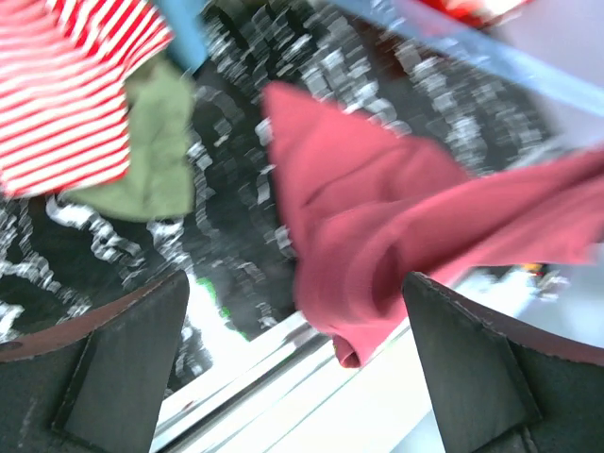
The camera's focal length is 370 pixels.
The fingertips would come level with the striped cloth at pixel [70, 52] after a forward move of 18.6 centimeters.
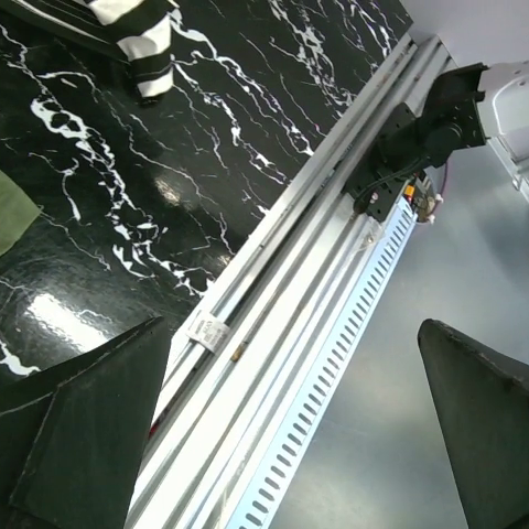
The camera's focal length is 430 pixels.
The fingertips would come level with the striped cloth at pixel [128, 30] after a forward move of 29.0 centimeters.
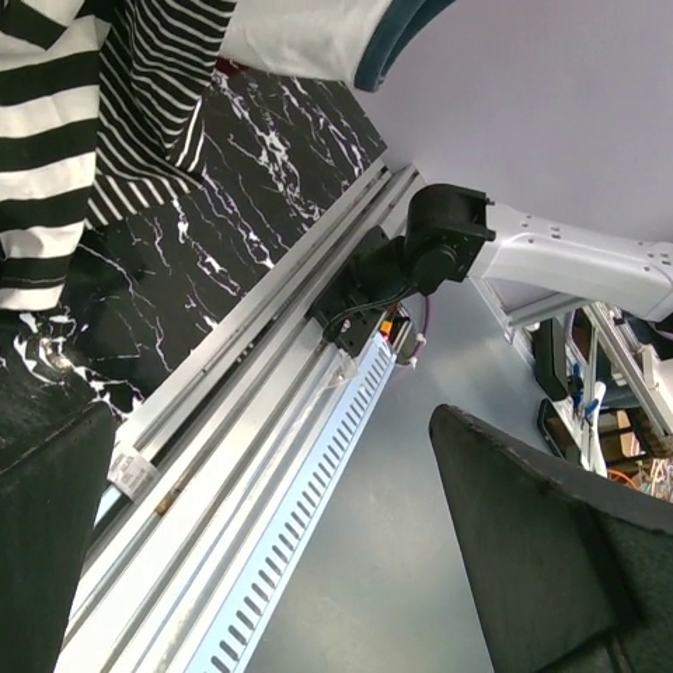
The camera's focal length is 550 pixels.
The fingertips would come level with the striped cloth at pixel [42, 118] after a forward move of 19.7 centimeters.
